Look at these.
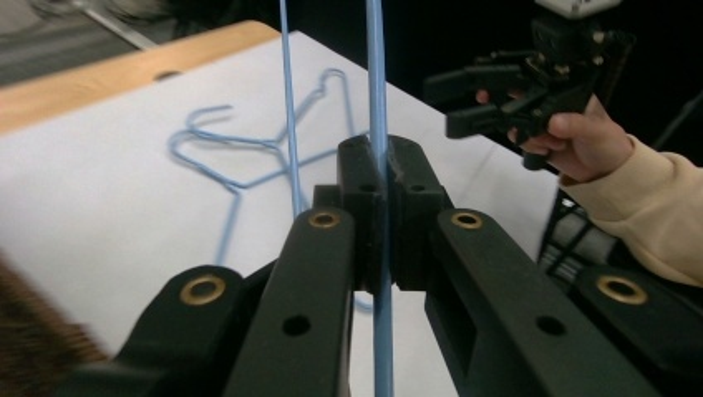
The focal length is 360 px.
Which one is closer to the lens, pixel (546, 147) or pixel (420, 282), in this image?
pixel (420, 282)
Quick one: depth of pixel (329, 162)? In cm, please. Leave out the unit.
43.4
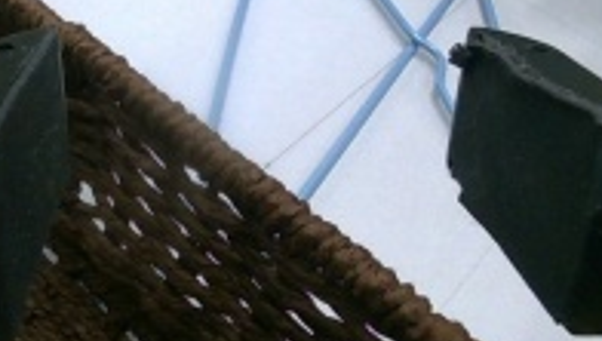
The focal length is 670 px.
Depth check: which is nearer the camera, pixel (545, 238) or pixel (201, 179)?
pixel (545, 238)
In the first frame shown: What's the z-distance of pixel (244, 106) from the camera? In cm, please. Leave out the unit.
46.3
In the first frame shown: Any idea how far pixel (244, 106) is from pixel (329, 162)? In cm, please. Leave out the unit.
13.8
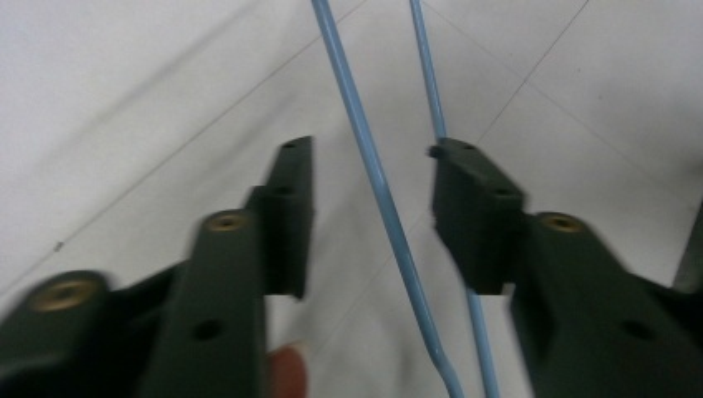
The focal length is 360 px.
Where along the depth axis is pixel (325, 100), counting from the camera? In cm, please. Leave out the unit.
16.5
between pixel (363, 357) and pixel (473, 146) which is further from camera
pixel (363, 357)
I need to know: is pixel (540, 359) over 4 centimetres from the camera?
Yes.
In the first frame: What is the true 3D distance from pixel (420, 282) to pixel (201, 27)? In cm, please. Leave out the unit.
203.6
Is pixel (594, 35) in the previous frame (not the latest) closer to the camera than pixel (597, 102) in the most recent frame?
No.
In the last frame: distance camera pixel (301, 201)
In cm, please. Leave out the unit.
8.5
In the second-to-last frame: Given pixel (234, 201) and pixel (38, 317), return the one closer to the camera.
pixel (234, 201)
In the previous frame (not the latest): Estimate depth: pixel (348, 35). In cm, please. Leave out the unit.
35.5
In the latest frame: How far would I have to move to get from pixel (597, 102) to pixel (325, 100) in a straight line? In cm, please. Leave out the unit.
15.0
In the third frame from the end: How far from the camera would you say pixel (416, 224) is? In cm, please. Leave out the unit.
8.8
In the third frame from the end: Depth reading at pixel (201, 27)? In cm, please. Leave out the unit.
176.8
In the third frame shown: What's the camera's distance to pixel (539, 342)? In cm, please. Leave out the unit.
6.8
